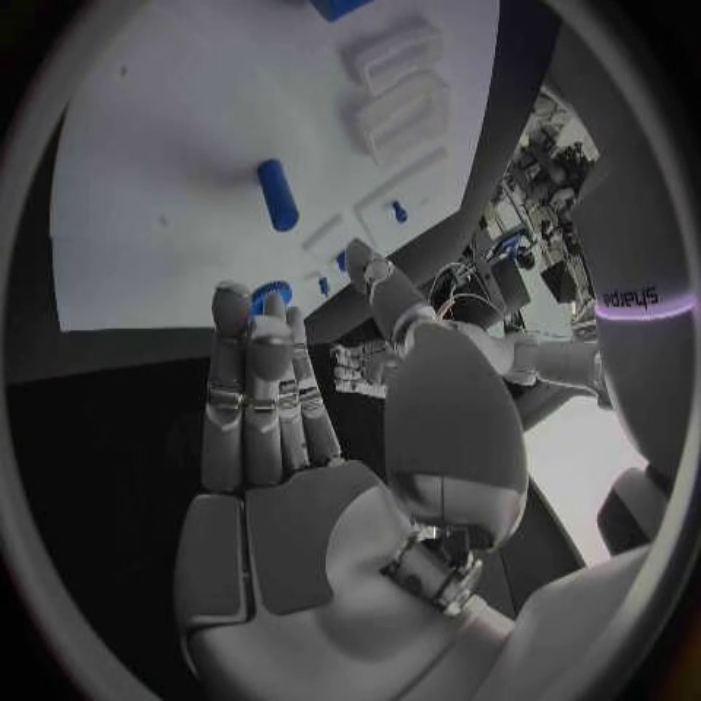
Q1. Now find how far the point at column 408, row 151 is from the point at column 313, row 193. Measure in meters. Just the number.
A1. 0.094

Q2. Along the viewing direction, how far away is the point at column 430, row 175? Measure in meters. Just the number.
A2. 0.178

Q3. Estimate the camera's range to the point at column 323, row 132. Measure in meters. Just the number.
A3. 0.102

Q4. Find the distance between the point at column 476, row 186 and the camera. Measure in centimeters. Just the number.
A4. 23.4

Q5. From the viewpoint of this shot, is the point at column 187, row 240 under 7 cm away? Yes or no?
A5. No.

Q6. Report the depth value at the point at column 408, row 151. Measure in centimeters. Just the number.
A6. 14.1

